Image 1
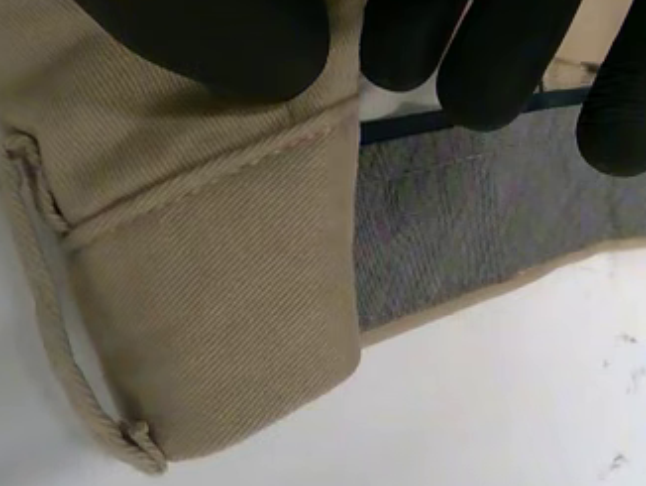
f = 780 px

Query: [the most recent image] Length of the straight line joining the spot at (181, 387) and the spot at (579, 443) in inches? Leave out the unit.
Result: 5
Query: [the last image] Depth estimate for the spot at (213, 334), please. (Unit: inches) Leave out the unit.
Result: 5
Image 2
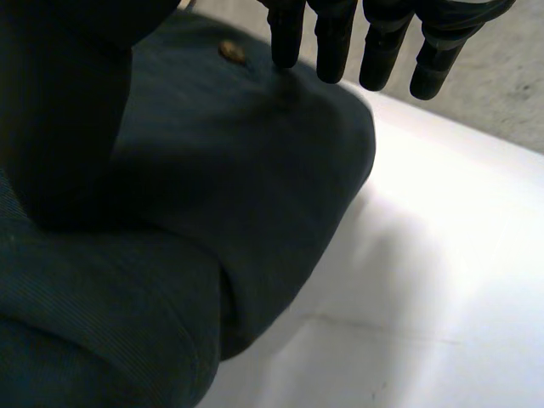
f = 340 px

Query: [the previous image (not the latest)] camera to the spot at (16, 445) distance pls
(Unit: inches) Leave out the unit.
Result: 6
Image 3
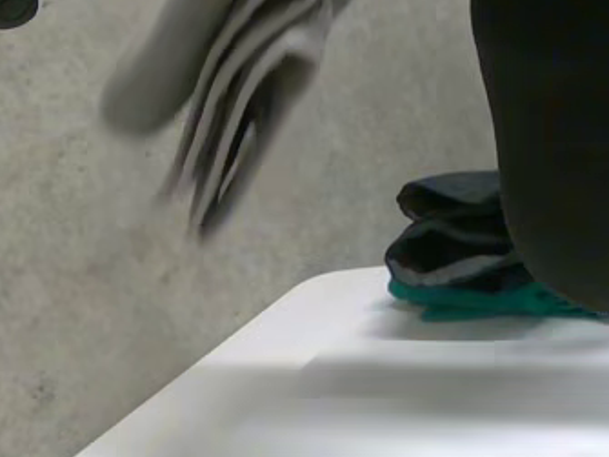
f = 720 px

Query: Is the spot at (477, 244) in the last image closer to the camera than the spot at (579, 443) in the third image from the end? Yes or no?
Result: No
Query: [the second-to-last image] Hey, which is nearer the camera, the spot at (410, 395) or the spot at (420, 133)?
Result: spot at (410, 395)
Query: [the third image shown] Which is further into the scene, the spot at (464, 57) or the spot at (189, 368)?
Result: spot at (464, 57)
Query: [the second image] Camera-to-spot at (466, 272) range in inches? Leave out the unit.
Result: 8
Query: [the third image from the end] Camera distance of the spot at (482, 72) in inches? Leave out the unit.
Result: 5
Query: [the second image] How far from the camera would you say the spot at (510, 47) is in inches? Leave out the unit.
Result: 19
